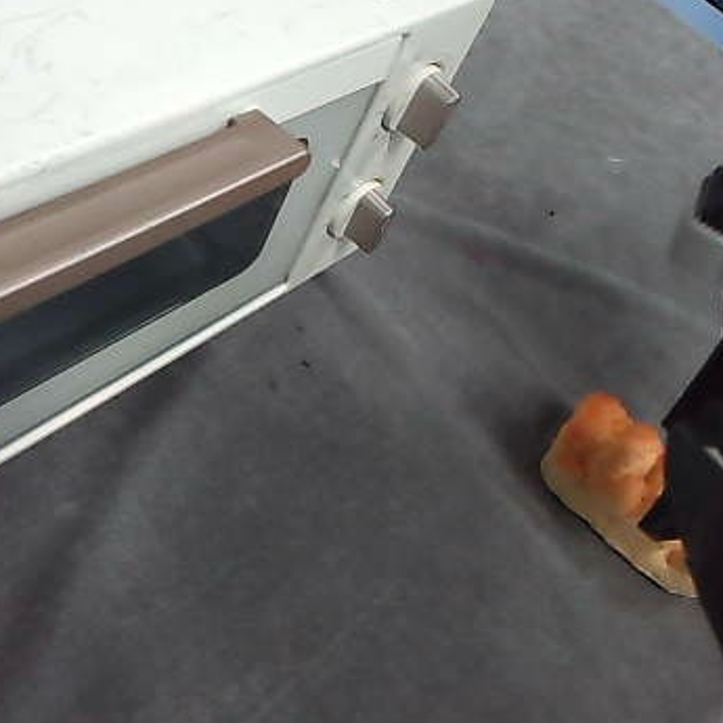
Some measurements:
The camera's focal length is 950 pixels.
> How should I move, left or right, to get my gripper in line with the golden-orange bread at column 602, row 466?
right
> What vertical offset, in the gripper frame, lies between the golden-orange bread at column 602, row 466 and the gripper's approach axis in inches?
down: 8.2
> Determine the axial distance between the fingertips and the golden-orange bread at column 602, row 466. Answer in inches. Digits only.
11.8
